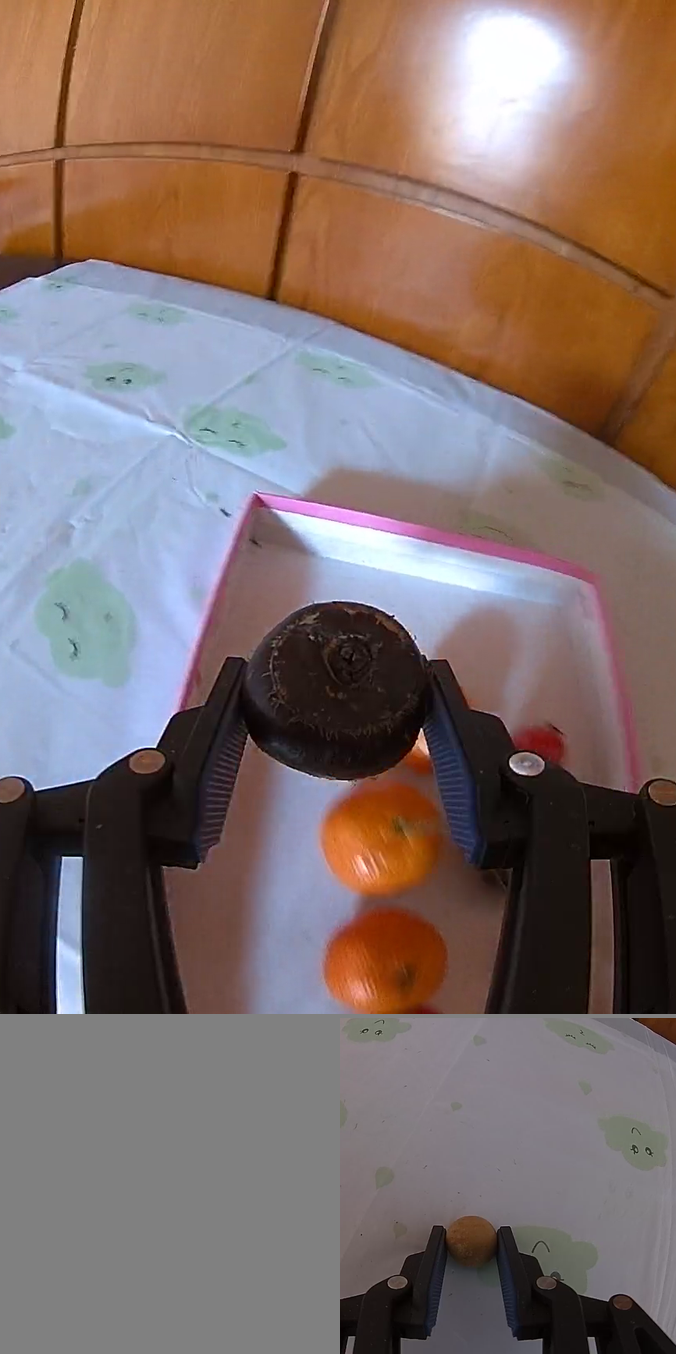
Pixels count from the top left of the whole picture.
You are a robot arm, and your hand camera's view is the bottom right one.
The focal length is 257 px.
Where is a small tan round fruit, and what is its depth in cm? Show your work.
Position in the image: (471, 1245)
Endpoints: (471, 1215), (471, 1267)
Size in pixels = 1267 - 1215 = 52 px
Actual size: about 2.4 cm
Depth = focal length * actual size / size in pixels = 257 * 2.4 / 52 = 11.9 cm
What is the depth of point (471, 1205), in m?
0.131
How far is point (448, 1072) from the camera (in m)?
0.171
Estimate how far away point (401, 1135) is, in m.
0.147
